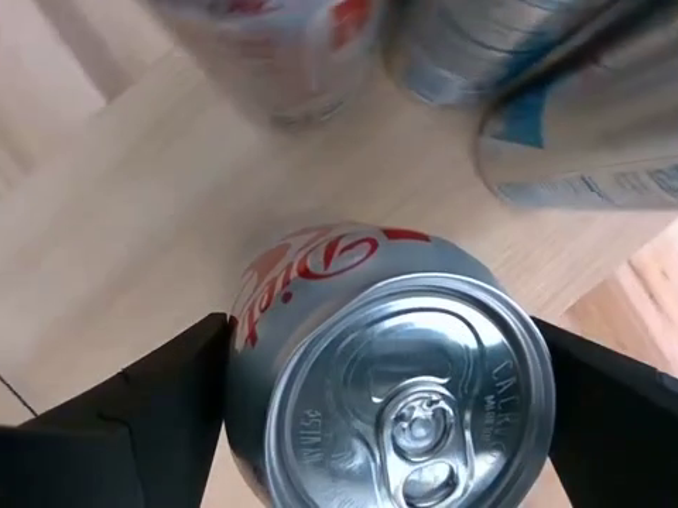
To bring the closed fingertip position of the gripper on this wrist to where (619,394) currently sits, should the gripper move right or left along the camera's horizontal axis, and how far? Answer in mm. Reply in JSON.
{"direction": "right", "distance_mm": 33}

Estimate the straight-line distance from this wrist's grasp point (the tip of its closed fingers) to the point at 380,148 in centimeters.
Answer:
10.0

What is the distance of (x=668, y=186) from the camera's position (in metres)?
0.09

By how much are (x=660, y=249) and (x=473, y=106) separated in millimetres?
143

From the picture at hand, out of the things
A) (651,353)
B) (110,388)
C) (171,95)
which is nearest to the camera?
(110,388)

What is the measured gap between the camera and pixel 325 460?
75mm

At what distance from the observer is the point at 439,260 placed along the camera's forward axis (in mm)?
76

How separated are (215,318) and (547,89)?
0.10 metres

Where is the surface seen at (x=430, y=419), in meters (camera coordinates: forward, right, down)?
(0.076, 0.015, 0.028)

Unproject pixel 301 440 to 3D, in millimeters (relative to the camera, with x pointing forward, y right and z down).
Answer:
(73, -6, 30)

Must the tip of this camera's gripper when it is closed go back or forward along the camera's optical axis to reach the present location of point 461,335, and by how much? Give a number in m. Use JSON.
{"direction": "back", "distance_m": 0.033}

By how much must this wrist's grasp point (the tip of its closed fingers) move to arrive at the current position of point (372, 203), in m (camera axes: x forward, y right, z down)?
(0.081, 0.003, -0.039)

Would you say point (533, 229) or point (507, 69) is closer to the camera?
point (507, 69)

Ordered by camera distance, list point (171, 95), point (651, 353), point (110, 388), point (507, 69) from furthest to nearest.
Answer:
point (651, 353)
point (171, 95)
point (507, 69)
point (110, 388)

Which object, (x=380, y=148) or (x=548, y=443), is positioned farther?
(x=380, y=148)

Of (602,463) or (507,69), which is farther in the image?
(507,69)

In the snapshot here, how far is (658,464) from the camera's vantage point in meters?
0.06

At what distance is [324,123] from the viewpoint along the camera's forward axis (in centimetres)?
18.5

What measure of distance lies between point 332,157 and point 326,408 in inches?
5.14

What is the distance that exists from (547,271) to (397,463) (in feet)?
0.48

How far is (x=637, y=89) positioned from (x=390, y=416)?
75 mm

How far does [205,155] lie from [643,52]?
0.493 feet

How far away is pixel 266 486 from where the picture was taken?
2.87 inches

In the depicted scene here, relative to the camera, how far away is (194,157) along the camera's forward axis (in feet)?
0.61

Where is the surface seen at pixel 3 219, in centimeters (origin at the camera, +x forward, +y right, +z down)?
(18.6, -13.7, -1.4)

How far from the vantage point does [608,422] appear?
2.86 inches

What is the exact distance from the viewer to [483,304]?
7.6 centimetres
